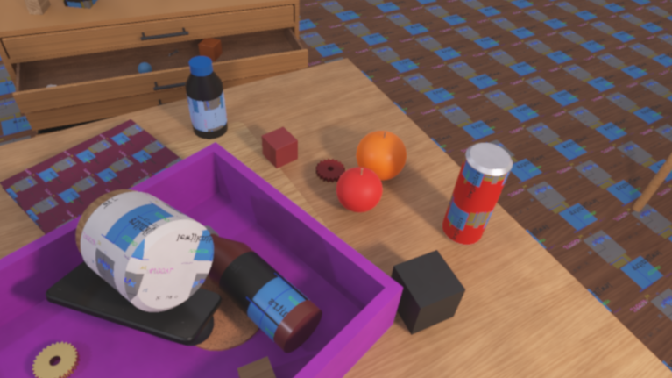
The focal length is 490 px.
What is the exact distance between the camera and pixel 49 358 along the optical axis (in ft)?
1.606

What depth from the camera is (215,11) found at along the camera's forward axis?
5.052 feet

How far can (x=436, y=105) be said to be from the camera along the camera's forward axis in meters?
1.965

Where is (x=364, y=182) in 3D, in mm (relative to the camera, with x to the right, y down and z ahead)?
(37, -8, 621)

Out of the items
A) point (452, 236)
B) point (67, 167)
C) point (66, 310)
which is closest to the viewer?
point (66, 310)

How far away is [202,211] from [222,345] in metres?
0.190

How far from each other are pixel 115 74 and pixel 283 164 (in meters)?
1.065

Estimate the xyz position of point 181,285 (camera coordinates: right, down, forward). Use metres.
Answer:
(-0.140, 0.087, 0.454)

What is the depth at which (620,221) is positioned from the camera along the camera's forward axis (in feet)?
5.207

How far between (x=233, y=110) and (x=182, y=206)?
22.2 centimetres

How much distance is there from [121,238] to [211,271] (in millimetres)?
123

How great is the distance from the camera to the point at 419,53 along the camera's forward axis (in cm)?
223.7

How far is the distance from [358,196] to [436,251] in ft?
0.410

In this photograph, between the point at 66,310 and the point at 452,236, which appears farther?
the point at 452,236

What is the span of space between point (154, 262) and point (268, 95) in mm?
459

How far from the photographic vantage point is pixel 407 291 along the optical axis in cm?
51.7

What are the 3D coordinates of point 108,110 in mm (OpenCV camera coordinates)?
(-681, -234, 1496)

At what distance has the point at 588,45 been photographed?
239.7 centimetres

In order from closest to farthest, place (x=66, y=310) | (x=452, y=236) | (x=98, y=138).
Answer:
(x=66, y=310) → (x=452, y=236) → (x=98, y=138)

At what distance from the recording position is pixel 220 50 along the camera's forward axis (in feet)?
5.334

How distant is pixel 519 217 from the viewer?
1.574 meters

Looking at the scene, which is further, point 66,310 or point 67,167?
point 67,167
